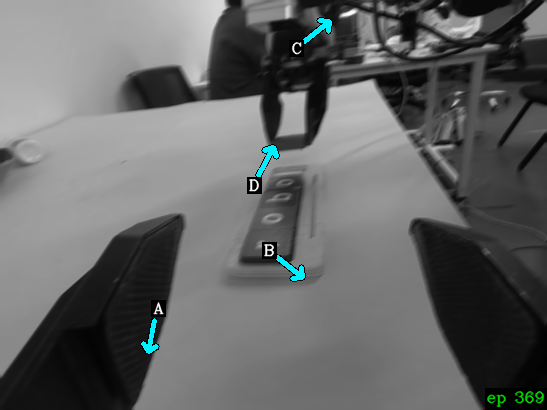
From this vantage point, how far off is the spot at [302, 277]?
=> Estimated at 19.1 cm.
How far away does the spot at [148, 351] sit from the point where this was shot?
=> About 7.4 cm.
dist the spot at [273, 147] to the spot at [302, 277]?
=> 16.2 cm or so.
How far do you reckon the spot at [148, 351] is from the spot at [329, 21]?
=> Approximately 31.7 cm.
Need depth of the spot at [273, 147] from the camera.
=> Roughly 32.0 cm from the viewpoint.
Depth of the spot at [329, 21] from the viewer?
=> Approximately 30.5 cm.
